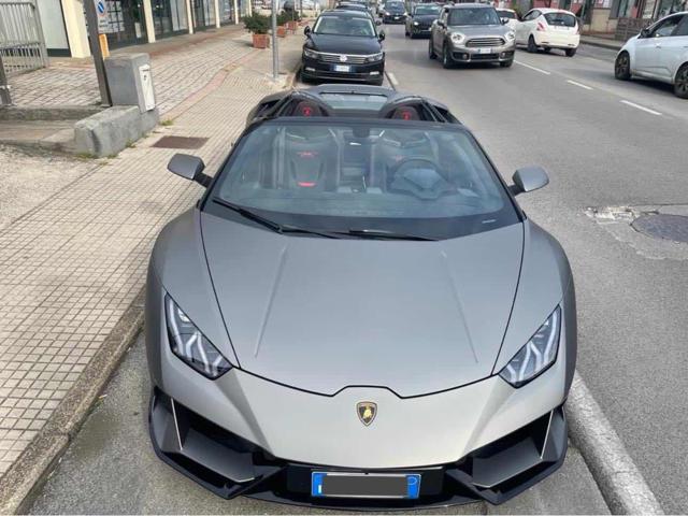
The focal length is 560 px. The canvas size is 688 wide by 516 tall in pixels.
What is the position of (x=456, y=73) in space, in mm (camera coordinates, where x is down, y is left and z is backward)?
(-5646, -3440, -17125)

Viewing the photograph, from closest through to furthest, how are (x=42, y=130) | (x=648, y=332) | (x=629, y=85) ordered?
(x=648, y=332) < (x=42, y=130) < (x=629, y=85)

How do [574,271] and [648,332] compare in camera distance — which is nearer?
[648,332]

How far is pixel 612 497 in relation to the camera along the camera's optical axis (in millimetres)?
2549

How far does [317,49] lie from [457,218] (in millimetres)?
11778

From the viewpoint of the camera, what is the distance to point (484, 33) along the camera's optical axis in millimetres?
17516

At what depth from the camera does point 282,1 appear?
49.6 meters

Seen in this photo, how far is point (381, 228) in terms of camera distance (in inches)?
115

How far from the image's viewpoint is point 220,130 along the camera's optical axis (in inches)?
372

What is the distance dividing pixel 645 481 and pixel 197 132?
27.2ft

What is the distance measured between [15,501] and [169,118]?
8.50 m

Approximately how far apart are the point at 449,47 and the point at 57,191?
1423 cm

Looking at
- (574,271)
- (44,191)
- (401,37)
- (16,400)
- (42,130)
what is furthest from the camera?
(401,37)

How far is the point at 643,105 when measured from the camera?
1245 centimetres

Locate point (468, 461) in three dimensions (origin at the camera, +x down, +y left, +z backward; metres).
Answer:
(0.77, -0.47, -2.11)

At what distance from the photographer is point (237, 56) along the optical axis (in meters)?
18.8

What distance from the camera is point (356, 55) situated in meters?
13.5

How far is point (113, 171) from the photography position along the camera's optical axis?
23.3ft

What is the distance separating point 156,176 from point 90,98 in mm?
4284

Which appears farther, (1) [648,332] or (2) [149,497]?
(1) [648,332]

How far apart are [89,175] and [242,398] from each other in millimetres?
5698

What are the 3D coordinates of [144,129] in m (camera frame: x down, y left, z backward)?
(-2.06, 3.19, -8.95)

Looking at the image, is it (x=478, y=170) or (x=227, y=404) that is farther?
(x=478, y=170)
